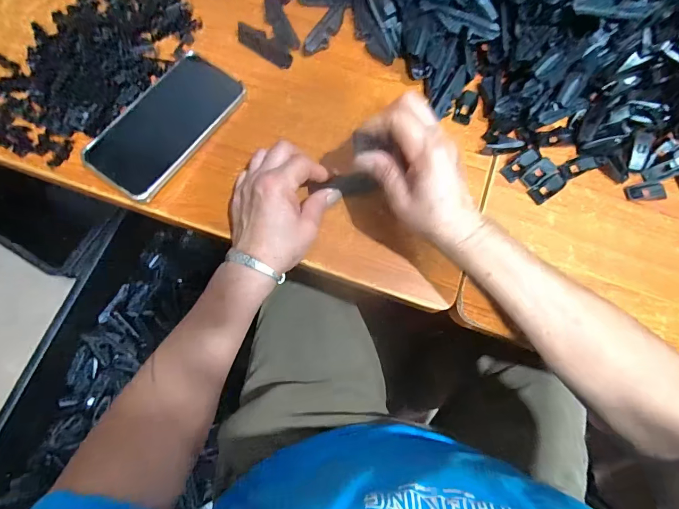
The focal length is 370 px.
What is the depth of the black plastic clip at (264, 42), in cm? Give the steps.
Edges: (237, 28), (292, 63)
Actual size ≈ 7.4 cm
Size in pixels = √((292 - 237)² + (63 - 28)²) = 65 px
Distance = focal length · actual size / size in pixels = 370 · 7.4 / 65 = 42.1 cm
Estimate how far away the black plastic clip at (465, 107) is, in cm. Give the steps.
Edges: (471, 90), (458, 123)
Actual size ≈ 3.9 cm
Size in pixels = √((471 - 458)² + (123 - 90)²) = 35 px
Distance = focal length · actual size / size in pixels = 370 · 3.9 / 35 = 41.2 cm
